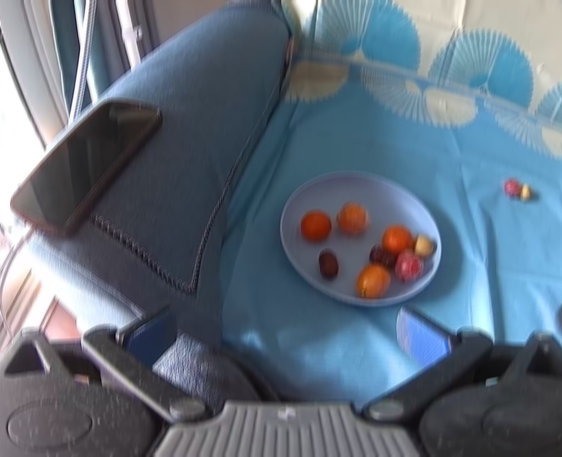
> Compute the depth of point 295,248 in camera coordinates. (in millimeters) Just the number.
380
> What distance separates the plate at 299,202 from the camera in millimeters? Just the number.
419
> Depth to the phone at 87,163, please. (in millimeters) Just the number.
251
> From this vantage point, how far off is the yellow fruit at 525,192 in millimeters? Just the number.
446
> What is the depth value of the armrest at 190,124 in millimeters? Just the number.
337
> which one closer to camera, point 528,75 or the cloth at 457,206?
cloth at 457,206
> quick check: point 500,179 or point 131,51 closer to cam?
point 500,179
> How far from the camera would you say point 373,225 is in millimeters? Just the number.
413
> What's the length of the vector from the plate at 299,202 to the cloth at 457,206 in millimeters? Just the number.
239
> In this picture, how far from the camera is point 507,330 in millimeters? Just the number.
321
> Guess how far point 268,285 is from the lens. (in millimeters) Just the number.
357
